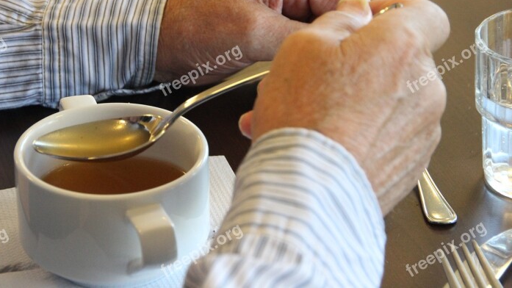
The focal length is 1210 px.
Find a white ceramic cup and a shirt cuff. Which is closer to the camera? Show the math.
White ceramic cup: at (112, 217), depth ≈ 57.3 cm
Shirt cuff: at (298, 219), depth ≈ 51.5 cm
Depths: 51.5 < 57.3
Closer to the camera: shirt cuff
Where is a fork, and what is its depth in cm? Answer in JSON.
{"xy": [469, 269], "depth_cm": 60.6}
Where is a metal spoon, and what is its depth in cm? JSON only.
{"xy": [132, 126], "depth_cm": 65.0}
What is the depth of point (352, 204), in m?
0.534
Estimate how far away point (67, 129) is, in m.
0.640
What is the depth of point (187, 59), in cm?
81.0
